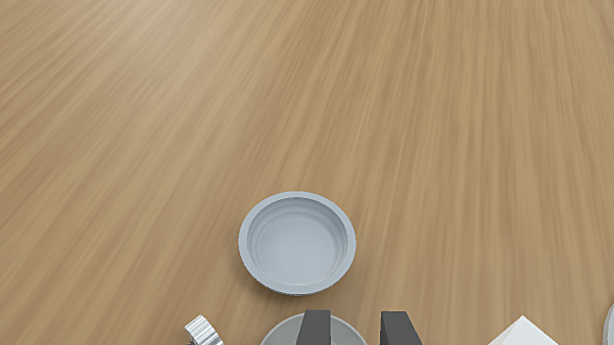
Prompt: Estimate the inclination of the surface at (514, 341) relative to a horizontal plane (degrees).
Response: ~0°

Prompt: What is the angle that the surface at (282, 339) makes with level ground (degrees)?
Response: ~40°

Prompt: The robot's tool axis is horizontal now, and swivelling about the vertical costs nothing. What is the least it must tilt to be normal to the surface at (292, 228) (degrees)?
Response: ~90°

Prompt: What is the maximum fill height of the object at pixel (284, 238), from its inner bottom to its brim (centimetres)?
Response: ~1.0 cm

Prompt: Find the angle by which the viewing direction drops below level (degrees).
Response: ~51°

